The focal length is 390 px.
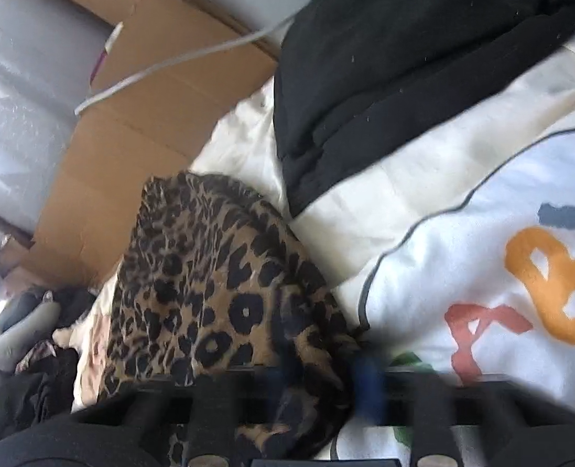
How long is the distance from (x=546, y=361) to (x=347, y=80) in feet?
0.570

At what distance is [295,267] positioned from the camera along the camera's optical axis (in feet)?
0.623

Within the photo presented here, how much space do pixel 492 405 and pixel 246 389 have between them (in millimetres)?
57

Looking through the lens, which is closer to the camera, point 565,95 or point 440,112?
point 565,95

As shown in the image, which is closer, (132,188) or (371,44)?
(371,44)

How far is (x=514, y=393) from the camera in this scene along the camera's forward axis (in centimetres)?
7.1

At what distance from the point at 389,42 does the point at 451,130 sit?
6.8 centimetres

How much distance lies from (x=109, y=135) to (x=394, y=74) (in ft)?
1.701

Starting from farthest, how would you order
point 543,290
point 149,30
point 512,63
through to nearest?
1. point 149,30
2. point 512,63
3. point 543,290

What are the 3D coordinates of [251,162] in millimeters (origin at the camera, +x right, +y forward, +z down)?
(-33, 351, -65)

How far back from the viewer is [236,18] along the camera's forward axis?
1.395 feet

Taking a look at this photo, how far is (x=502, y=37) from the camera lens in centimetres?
14.5

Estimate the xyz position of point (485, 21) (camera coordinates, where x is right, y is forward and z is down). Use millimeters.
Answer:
(93, 153, -107)

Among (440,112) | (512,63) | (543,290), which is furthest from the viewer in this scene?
(440,112)

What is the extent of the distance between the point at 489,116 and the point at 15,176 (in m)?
0.908

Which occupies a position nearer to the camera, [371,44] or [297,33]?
[371,44]

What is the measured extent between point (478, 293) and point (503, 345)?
0.025 meters

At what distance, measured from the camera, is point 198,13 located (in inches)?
15.98

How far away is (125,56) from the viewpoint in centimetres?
44.8

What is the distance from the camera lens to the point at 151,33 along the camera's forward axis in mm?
422

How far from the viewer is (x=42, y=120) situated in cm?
63.0

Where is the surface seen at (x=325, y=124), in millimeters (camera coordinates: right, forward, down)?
(21, 215, -62)

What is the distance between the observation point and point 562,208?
0.334 feet
